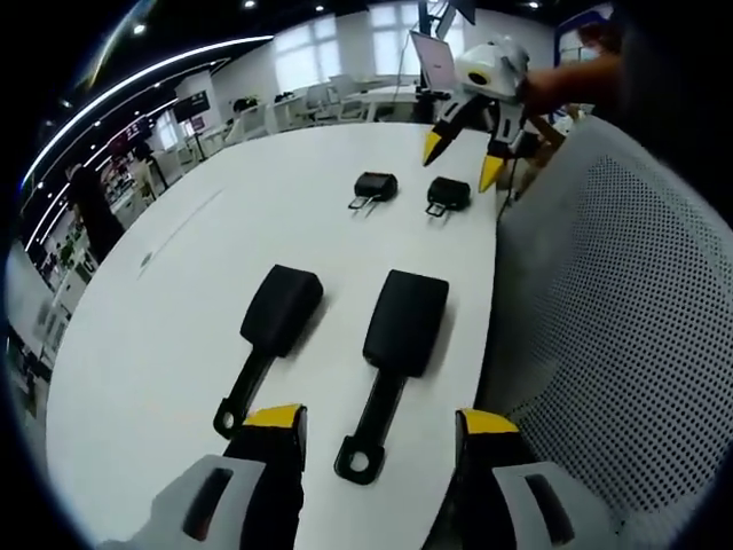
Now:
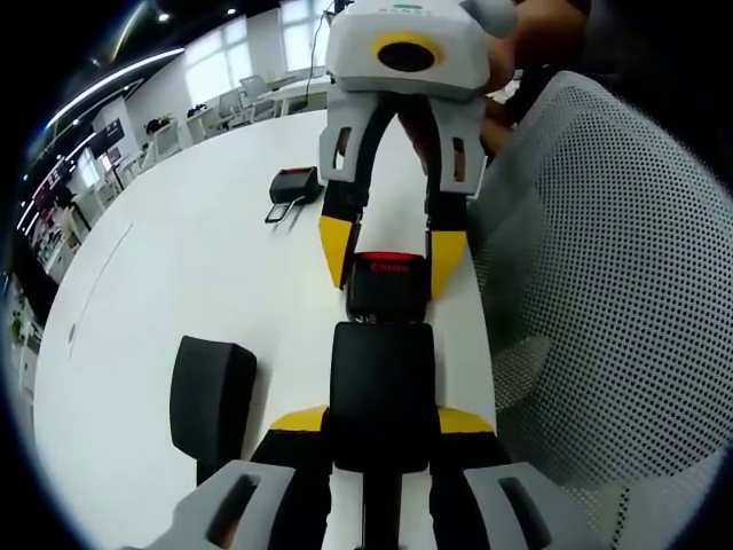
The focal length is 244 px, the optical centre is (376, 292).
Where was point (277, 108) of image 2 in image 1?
[364, 110]
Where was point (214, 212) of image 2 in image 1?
[306, 192]
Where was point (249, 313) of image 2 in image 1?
[324, 265]
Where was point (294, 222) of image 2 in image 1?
[370, 213]
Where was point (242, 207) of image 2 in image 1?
[329, 193]
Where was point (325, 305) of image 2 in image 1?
[380, 269]
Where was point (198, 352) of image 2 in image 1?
[285, 275]
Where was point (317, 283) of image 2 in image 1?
[378, 255]
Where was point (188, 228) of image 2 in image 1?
[281, 200]
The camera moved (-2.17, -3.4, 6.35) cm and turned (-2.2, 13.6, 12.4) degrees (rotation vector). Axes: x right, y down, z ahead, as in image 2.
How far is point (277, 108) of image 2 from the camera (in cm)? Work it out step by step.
Match in image 1: (364, 110)
Lens distortion: too large to triangulate
Estimated depth ~ 163.4 cm
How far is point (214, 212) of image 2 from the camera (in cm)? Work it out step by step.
Match in image 1: (306, 192)
Lens distortion: too large to triangulate
Estimated depth ~ 23.7 cm
